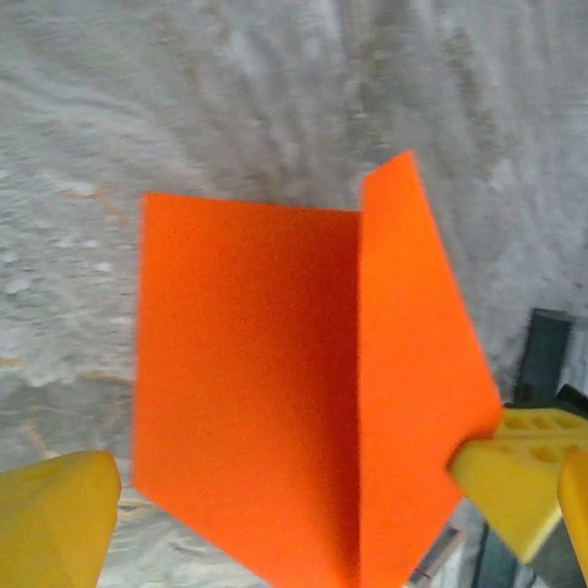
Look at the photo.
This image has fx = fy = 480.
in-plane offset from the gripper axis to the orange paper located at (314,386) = 0.3 inches to the left and 0.9 inches down
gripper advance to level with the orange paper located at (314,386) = 2.3 inches
